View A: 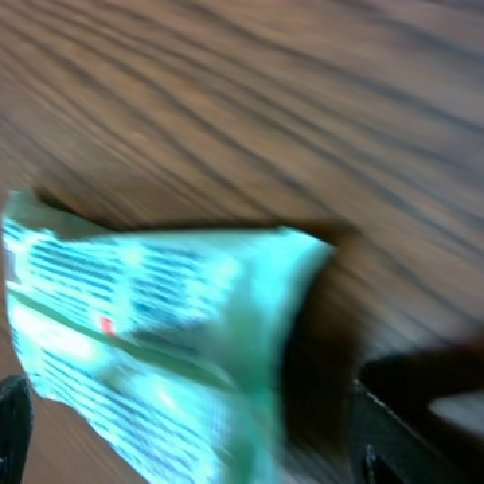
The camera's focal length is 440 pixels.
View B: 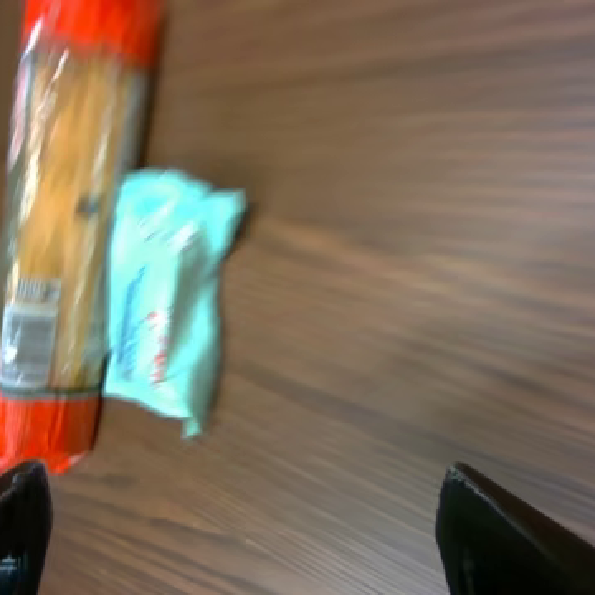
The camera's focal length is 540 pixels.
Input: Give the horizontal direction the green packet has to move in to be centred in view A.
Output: Right.
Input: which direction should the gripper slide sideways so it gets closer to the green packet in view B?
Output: Left.
